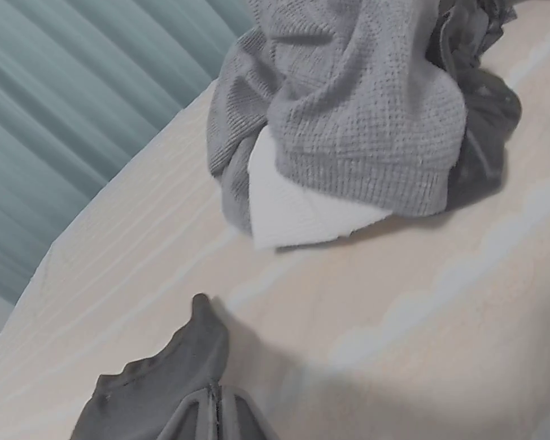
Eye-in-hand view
Along the viewing direction, how far away is point x=28, y=26, in millimetres?
Answer: 883 mm
Is point x=5, y=286 nearer the camera than point x=463, y=165, or is it the reverse?
Answer: point x=463, y=165
Need depth of point x=44, y=44 from the camera. Report lengths in millimetres.
Answer: 954 mm
Tell me how far into the scene point x=83, y=101 sits, measured from the camera. Report lengths in millimetres.
Answer: 1142 mm
At what distance from the camera does point x=11, y=39 appear, in millimetres?
Answer: 882 mm
What's the depth to point x=128, y=139, in millimetres?
Answer: 1288 mm
